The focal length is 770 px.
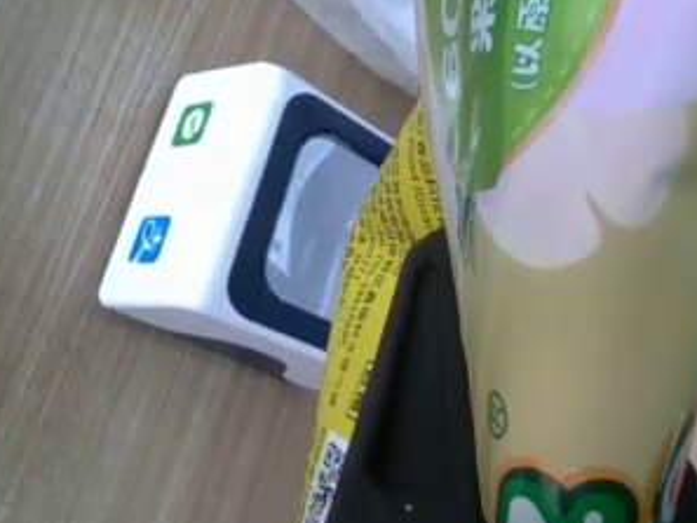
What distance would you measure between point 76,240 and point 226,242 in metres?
0.062

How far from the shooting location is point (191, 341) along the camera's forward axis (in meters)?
0.305

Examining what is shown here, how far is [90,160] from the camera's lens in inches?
11.09

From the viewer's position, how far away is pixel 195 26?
1.009ft

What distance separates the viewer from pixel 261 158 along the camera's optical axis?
26.1 cm

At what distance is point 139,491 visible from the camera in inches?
11.42

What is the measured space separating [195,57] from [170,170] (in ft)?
0.180

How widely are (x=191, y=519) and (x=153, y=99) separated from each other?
0.164 meters

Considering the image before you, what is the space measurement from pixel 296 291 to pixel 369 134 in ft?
0.218

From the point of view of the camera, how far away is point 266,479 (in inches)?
12.85

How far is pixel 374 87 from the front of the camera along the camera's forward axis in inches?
14.42

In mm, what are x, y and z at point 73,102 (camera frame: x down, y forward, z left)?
(-56, 279, 96)

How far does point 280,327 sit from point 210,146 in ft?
0.220

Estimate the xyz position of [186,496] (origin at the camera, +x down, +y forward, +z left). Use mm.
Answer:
(93, 302, 64)

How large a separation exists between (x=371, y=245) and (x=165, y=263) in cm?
14.9

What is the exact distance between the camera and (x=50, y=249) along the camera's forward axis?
0.272 meters

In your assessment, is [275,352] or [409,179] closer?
[409,179]

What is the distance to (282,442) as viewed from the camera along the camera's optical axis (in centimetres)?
33.2

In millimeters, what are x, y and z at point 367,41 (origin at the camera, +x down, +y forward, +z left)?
(-96, 339, -9)
